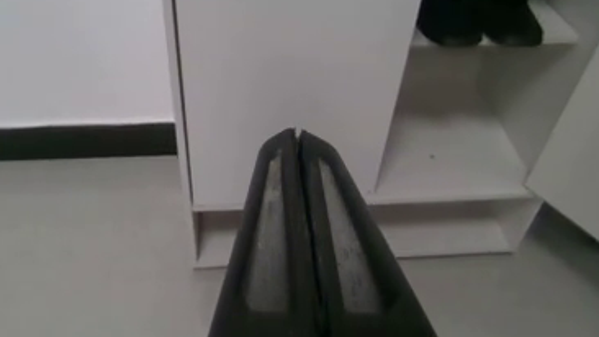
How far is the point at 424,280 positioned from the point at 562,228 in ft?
0.823

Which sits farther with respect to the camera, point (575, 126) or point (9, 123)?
point (9, 123)

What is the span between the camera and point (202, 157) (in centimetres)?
58.1

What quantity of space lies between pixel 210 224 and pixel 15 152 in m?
0.360

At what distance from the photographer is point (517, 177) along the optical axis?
74.5cm

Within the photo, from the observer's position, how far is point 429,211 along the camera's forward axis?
83.9 centimetres

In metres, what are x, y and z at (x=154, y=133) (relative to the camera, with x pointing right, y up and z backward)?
(-0.238, 0.058, -0.861)

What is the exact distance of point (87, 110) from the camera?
81.9 cm

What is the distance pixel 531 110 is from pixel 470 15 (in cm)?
17.9

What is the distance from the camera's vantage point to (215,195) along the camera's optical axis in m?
0.627

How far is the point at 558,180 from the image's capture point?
0.682 meters

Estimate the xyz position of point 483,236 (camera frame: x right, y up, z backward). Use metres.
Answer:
(0.270, -0.101, -0.820)

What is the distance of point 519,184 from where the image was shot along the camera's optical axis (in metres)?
0.738

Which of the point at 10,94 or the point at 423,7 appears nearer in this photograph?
the point at 423,7

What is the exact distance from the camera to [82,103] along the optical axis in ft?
2.659

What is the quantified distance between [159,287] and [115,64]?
0.330 meters

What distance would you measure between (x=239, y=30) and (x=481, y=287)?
519mm

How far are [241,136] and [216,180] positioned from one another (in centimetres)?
7.1

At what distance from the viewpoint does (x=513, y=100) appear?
77.9cm

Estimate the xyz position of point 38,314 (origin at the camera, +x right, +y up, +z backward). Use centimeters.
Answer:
(-34.4, -19.3, -67.7)
